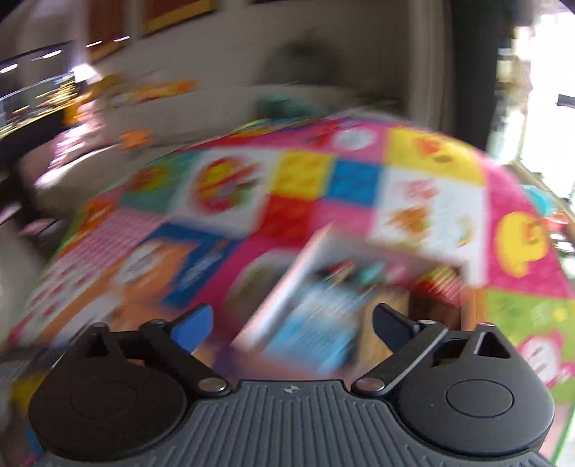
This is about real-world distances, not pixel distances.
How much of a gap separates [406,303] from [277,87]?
112.0cm

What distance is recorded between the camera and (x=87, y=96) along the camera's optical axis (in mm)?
1394

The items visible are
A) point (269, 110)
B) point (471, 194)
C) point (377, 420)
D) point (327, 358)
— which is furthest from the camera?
point (269, 110)

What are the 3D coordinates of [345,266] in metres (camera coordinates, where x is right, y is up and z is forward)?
(0.067, -0.029, 0.323)

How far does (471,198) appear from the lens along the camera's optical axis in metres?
0.386

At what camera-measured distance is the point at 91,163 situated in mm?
1208

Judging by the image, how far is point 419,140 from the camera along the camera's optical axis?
473 millimetres

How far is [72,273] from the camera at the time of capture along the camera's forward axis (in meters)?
0.382

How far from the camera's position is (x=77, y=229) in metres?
0.508

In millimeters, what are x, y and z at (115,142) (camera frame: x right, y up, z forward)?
(-1225, 702, 1486)

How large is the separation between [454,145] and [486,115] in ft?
1.691

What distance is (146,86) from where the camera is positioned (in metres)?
1.404

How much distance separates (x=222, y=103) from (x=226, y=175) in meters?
0.859

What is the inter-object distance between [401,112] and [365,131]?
482mm

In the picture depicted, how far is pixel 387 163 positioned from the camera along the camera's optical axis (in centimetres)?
44.5

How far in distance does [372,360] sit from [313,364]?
0.167ft

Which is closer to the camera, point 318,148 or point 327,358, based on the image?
point 327,358

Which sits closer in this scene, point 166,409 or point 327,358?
point 166,409

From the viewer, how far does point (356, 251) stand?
331 mm

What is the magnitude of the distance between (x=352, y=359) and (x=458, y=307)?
11.4cm

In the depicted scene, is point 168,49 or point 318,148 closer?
point 318,148

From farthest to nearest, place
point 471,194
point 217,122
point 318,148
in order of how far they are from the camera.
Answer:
point 217,122 → point 318,148 → point 471,194

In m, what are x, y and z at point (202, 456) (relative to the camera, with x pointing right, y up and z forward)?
(-0.015, -0.036, 0.033)
